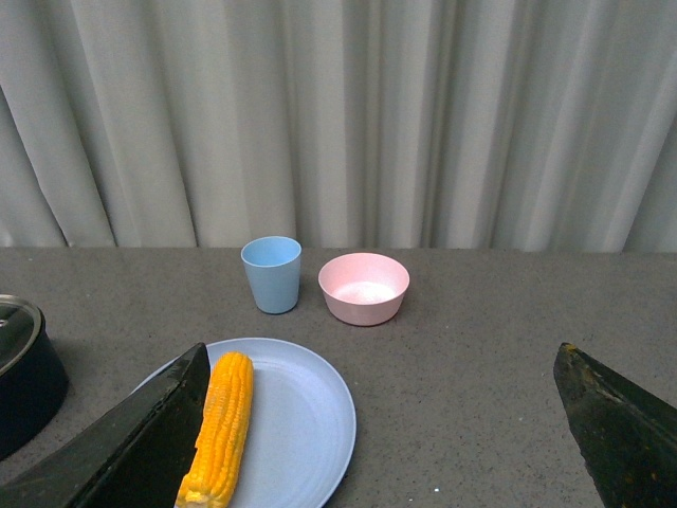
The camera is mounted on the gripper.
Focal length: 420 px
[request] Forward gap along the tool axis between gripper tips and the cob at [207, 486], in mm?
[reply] 109
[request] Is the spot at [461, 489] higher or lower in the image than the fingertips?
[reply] lower
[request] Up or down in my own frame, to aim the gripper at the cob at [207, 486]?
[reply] down
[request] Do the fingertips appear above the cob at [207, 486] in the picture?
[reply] yes
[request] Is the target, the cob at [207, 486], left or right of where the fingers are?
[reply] left
